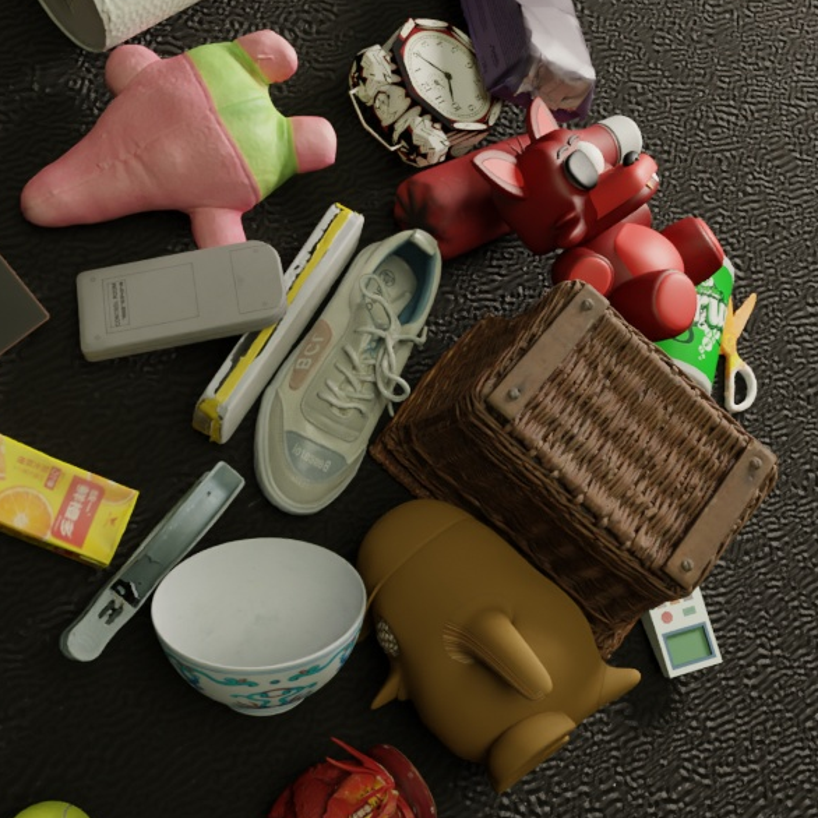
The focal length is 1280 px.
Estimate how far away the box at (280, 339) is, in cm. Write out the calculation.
Opposite edges: (355, 212), (203, 434)
Physical span ~ 20.3 cm
Span in pixels = sqrt((355 - 203)**2 + (434 - 212)**2) = 269 px
Depth = focal length * physical span / span in pixels = 1280 * 20.3 / 269 = 96.6 cm
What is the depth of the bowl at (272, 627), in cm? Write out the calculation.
Opposite edges: (150, 613), (366, 613)
Physical span ~ 14.8 cm
Span in pixels = 366 - 150 = 216 px
Depth = focal length * physical span / span in pixels = 1280 * 14.8 / 216 = 87.7 cm
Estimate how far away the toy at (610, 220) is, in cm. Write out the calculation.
Opposite edges: (527, 112), (697, 310)
Physical span ~ 20.0 cm
Span in pixels = sqrt((697 - 527)**2 + (310 - 112)**2) = 261 px
Depth = focal length * physical span / span in pixels = 1280 * 20.0 / 261 = 98.1 cm
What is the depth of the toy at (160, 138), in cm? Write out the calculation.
Opposite edges: (21, 191), (336, 158)
Physical span ~ 23.9 cm
Span in pixels = sqrt((336 - 21)**2 + (191 - 158)**2) = 317 px
Depth = focal length * physical span / span in pixels = 1280 * 23.9 / 317 = 96.5 cm
